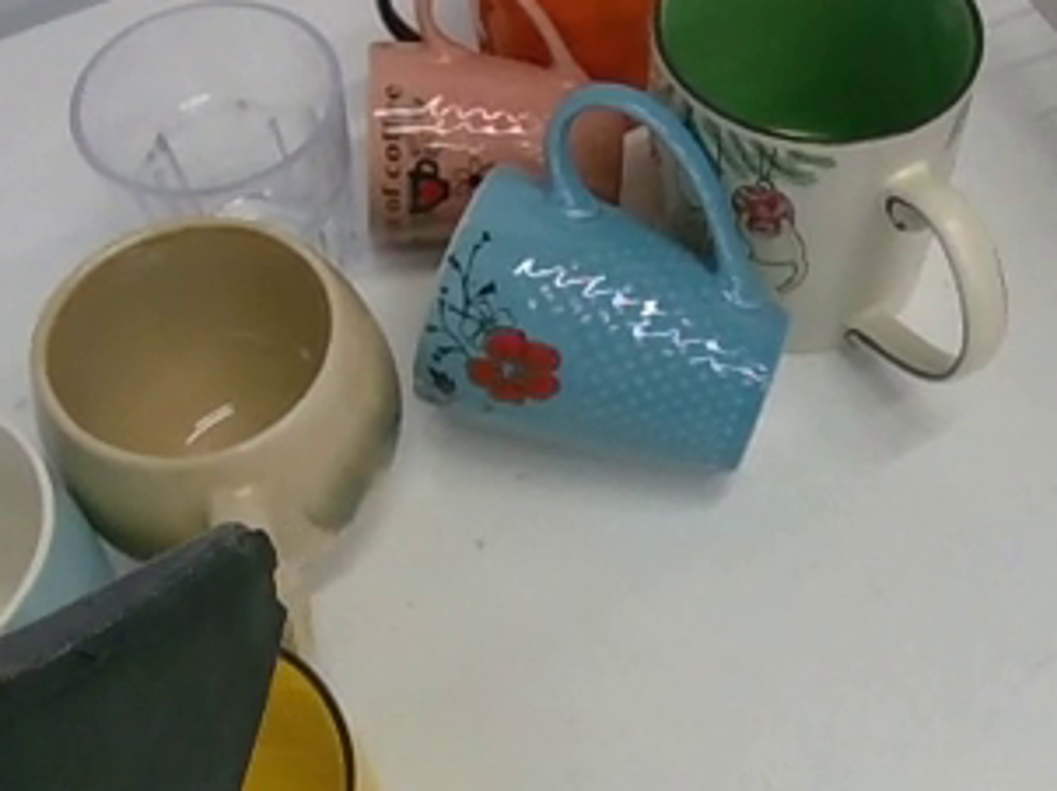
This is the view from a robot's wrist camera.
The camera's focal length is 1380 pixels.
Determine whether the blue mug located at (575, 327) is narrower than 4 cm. No
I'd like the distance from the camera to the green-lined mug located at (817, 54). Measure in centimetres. 47.6 cm
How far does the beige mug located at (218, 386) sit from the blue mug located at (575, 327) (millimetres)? 118 mm
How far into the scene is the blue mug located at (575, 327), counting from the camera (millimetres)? 408 mm
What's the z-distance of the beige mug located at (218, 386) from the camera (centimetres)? 43.1 cm
